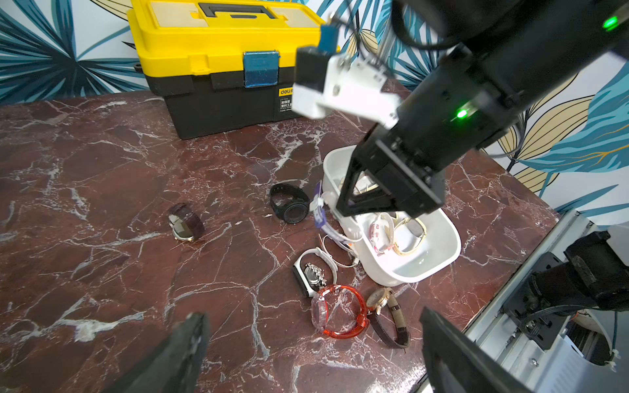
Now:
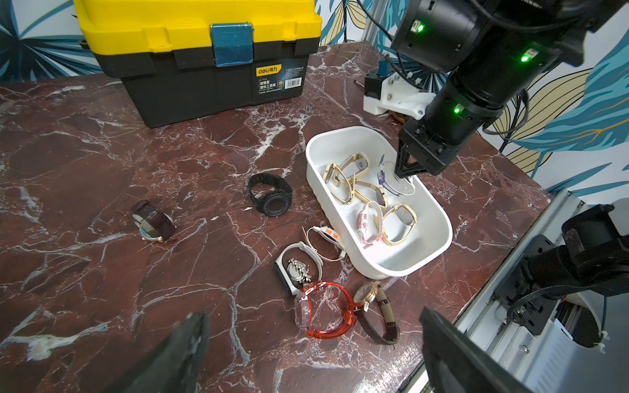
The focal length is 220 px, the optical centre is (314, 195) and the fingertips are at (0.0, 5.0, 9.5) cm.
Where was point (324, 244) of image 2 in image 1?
[339, 251]
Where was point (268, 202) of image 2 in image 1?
[288, 210]
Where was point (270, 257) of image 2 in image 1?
[289, 260]
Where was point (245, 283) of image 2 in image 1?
[266, 283]
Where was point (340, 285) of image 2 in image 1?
[353, 289]
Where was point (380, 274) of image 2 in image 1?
[391, 281]
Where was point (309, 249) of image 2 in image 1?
[324, 255]
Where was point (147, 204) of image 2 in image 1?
[184, 207]
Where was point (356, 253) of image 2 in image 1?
[369, 260]
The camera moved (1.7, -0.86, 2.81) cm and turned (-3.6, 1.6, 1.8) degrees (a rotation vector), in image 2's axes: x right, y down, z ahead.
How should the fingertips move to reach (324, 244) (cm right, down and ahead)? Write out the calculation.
Same point in image 1: (339, 251)
Lens distortion: small, but non-square pixels can throw off triangulation
Depth ~ 34.6 cm
Right of the camera ~ 1.7 cm
Down from the camera ~ 7.1 cm
Offset = (right, down, depth) - fingertips = (1.7, 7.1, 34.6) - (0.0, 5.0, 9.5) = (1.7, 2.1, 25.1) cm
If I closed now, would that point be between the fingertips? no
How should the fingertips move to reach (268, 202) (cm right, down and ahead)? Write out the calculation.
Same point in image 1: (288, 210)
Lens distortion: small
Corrected for the turn = (288, 210) rotated by (3.6, -1.6, -1.8) degrees = (282, 197)
Shift in x = 282 - 268 = 14 px
Pixels from centre = 282 - 314 = -32 px
Depth = (focal length * move right - pixels from centre * move ahead) / shift = (220 * 1.7 - (-32) * 2.81) / 14 = (374 - (-89.92)) / 14 = 463.92 / 14 = 33.1 cm
Right of the camera = (x - centre x) * depth / focal length = (268 - 314) * 33.1 / 220 = -6.9 cm
Down from the camera = (y - centre y) * depth / focal length = (202 - 195) * 33.1 / 220 = 1.1 cm
Offset = (right, down, depth) - fingertips = (-6.9, 1.1, 33.1) - (0.0, 5.0, 9.5) = (-6.9, -3.9, 23.6) cm
If I closed now, would that point be between the fingertips? no
